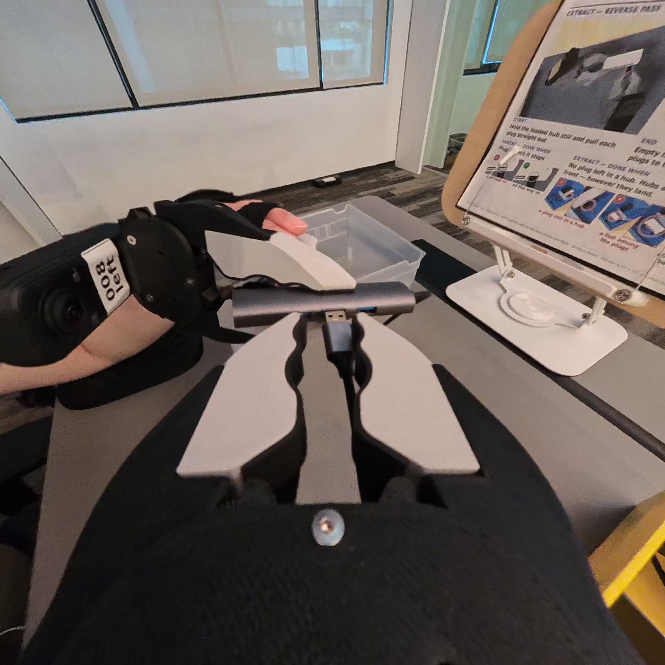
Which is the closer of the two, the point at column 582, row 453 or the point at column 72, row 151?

The point at column 582, row 453.

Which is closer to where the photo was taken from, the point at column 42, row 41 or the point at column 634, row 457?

The point at column 634, row 457.

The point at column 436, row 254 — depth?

0.583 m.

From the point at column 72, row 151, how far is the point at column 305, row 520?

2.927 m.

